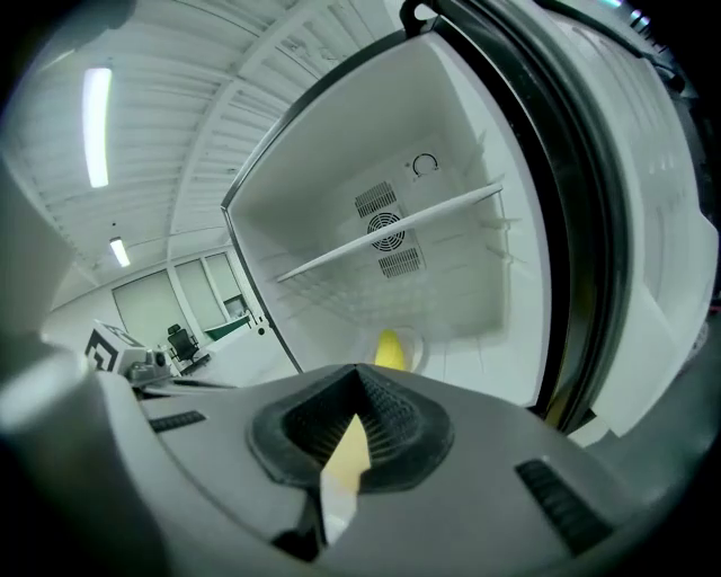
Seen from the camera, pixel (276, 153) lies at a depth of 17 centimeters.
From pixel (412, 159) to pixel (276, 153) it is 24 centimeters.
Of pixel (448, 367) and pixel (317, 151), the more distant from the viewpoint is pixel (448, 367).
